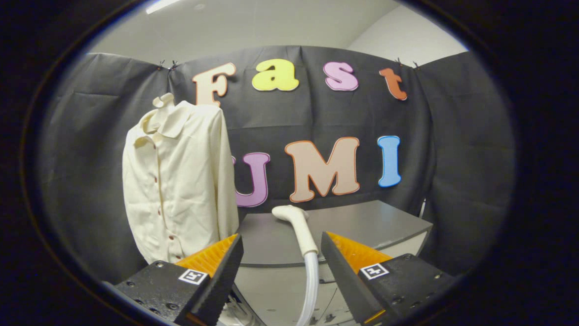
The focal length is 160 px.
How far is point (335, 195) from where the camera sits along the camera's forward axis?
0.711 metres

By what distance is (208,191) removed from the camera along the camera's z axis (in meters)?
0.330

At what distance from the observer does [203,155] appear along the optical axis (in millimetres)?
336

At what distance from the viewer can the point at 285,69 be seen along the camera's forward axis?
0.703 metres

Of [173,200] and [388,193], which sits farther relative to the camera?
[388,193]

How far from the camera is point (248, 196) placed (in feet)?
2.349

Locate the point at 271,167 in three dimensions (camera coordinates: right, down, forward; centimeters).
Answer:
(-7.9, 2.4, 70.9)

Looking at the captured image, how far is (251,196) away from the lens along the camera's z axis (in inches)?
28.17

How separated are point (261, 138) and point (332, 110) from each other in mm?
368

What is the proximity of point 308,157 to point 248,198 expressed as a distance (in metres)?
0.352

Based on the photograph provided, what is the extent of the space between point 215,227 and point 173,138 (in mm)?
282

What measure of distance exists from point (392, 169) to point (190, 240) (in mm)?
896

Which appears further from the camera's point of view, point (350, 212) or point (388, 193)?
point (388, 193)

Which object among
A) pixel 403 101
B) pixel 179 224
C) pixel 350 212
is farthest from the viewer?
pixel 403 101

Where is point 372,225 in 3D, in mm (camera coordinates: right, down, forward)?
(239, 204, 376)

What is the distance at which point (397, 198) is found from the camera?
2.310ft

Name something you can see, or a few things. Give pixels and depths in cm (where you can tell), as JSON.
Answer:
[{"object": "grey tabletop", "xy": [358, 226], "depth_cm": 38.6}, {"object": "cream long-sleeved button-up shirt", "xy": [178, 182], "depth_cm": 31.4}, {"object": "black cloth wall", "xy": [462, 147]}]

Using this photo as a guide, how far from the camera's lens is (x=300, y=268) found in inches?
9.60
